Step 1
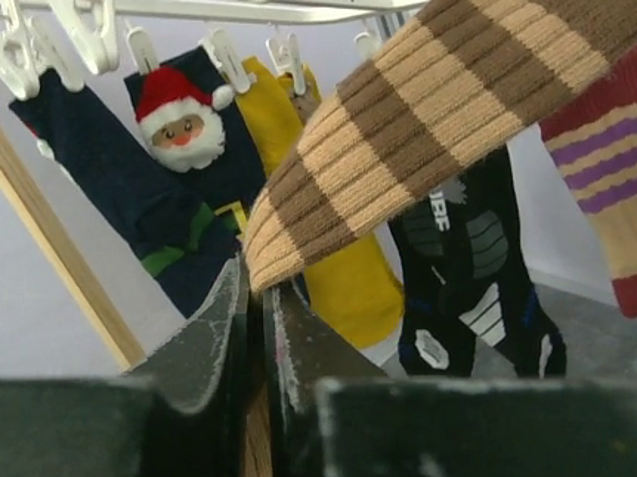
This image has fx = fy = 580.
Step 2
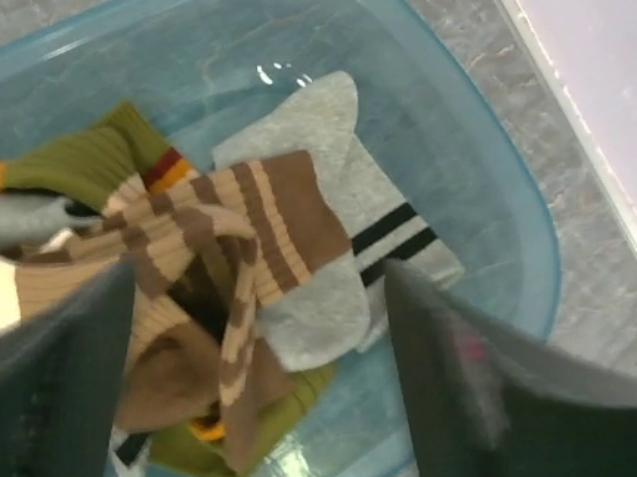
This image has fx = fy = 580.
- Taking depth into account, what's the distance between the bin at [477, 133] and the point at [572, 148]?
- ~11.9 cm
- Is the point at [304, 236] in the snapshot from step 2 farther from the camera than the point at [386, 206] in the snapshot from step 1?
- yep
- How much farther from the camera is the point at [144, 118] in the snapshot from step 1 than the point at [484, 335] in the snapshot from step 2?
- 30.3 cm
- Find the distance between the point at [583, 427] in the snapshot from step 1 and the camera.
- ~3.4 cm
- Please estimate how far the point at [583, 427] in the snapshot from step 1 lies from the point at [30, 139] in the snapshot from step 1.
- ~52.5 cm
